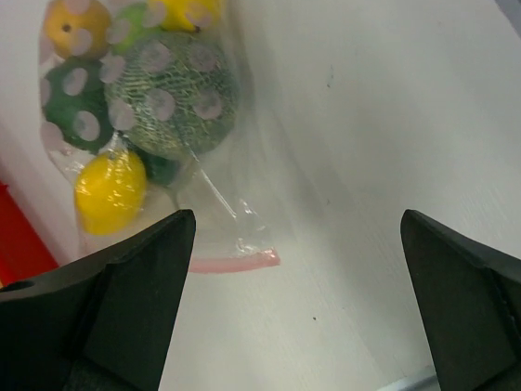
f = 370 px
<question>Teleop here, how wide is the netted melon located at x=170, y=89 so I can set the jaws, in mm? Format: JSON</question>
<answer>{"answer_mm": 107}</answer>
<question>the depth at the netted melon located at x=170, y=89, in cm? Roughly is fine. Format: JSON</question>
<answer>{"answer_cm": 29}</answer>
